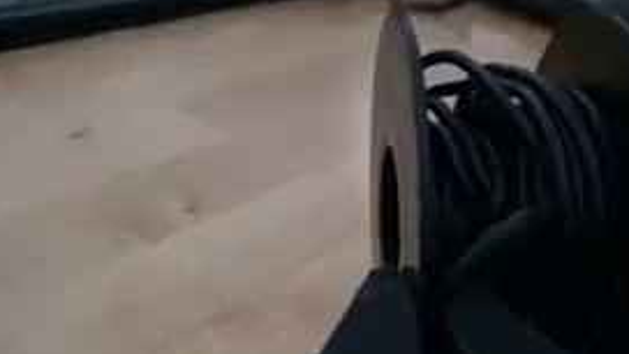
Judge whether point [223, 75] lies more than 30 cm away from the camera. Return JSON. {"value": true}
Camera distance of point [112, 19] in centimeters? No need to be exact. Return JSON. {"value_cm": 44}
Not the pixel distance, the real one: how far is point [343, 3] from point [345, 200] in centimeters? No need to be exact. Return JSON. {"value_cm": 27}
